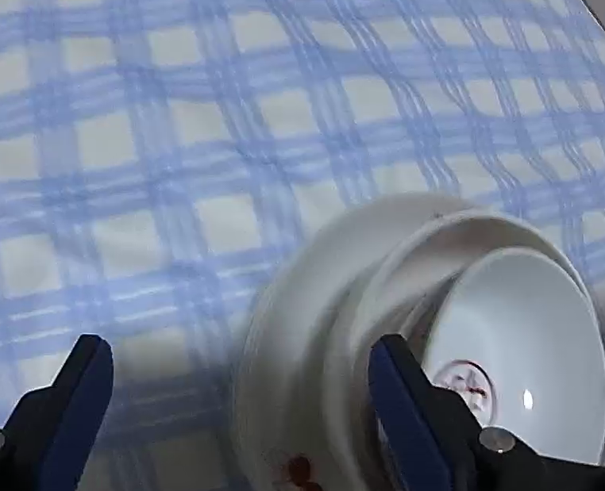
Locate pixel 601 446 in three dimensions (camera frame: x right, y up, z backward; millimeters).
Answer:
(133, -88, -172)

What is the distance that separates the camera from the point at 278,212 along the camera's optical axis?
240mm

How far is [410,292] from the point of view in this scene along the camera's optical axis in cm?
18.2

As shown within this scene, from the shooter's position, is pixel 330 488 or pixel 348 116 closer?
pixel 330 488

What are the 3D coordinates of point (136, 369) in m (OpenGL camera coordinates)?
(-0.072, -0.056, -0.203)

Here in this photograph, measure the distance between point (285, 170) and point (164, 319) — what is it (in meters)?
0.095

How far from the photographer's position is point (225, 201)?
0.234 m

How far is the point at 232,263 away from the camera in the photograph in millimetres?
228

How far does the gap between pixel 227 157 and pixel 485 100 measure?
189mm

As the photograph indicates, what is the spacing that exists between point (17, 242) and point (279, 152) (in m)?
0.138

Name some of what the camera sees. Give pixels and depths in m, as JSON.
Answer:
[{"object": "plate", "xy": [297, 376], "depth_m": 0.208}, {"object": "nested bowls", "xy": [527, 328], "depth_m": 0.198}]

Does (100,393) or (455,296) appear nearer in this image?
(100,393)

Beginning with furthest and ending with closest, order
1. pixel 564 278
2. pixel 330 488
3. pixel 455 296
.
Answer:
pixel 330 488
pixel 564 278
pixel 455 296

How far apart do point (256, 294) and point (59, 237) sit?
96 millimetres

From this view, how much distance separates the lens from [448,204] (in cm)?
23.8

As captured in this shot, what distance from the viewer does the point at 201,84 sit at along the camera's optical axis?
0.249 m

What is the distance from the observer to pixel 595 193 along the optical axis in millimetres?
321

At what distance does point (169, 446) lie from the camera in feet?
0.650
